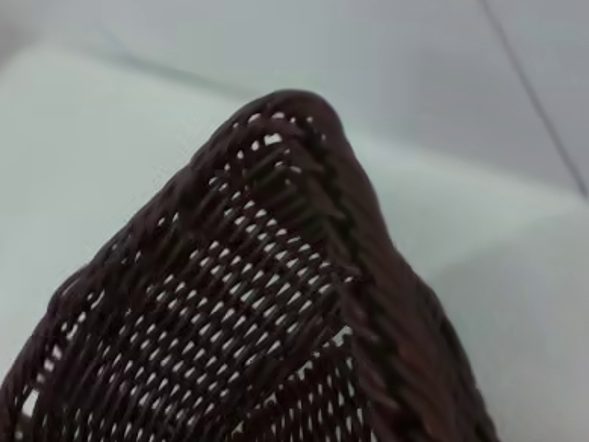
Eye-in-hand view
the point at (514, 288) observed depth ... 43.3 cm
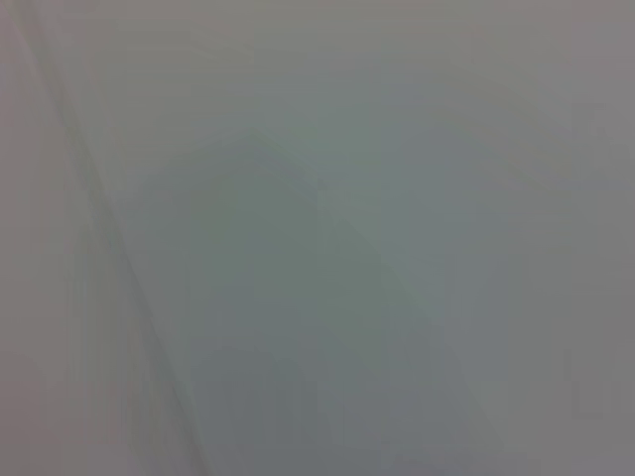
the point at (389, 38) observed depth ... 28.4 cm
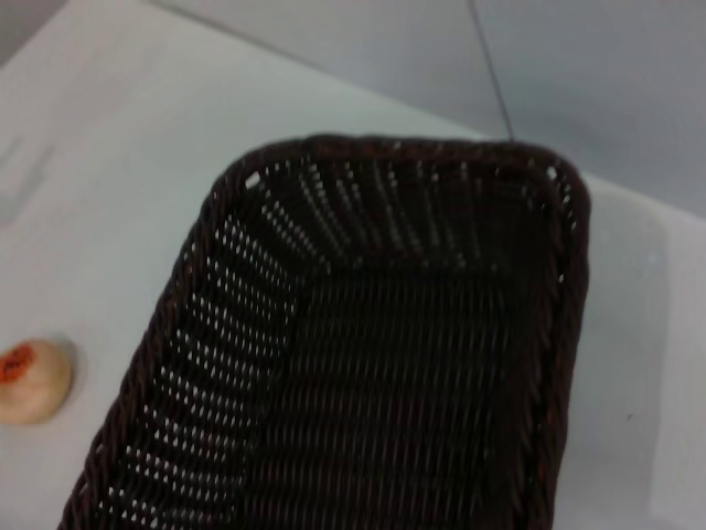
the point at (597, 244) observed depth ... 45.8 cm
